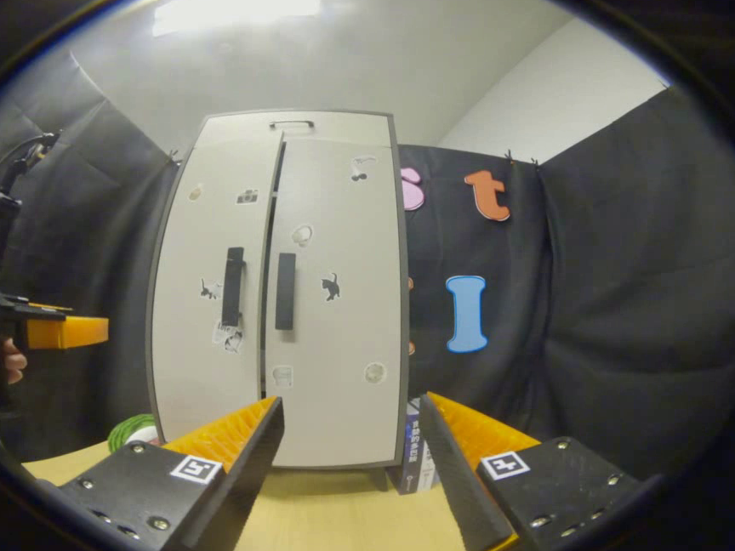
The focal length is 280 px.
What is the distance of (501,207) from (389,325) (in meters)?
0.871

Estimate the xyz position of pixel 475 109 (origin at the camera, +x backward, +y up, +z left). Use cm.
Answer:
(-172.6, 156.3, -91.2)

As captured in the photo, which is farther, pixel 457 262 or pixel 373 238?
pixel 457 262

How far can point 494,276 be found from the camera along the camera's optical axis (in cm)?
97.3

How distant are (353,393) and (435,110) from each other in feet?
7.853

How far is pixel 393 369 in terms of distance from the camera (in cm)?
48.7

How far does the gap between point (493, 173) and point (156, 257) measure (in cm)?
130.1

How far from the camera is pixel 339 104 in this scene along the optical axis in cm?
177.7

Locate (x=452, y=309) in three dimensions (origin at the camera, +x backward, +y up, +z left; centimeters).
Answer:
(-94.2, -13.9, -30.7)

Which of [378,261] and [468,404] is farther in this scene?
[468,404]

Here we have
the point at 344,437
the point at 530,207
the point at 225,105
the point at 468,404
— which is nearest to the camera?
the point at 344,437

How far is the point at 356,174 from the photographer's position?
0.573m

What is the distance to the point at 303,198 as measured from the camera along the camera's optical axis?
1.740 ft

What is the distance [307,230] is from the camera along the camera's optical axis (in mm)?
513

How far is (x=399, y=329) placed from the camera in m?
0.512

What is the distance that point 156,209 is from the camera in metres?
0.779

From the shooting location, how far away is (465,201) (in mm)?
1038

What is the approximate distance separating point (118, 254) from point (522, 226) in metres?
1.552

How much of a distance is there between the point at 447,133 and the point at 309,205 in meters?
2.310

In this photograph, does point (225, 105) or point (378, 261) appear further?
point (225, 105)

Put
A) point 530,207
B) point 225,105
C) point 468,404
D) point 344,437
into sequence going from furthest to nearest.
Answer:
point 225,105 > point 530,207 > point 468,404 > point 344,437

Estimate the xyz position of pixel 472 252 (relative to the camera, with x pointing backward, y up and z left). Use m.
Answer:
(-0.990, 0.104, -0.405)

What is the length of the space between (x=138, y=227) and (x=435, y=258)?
1109 mm
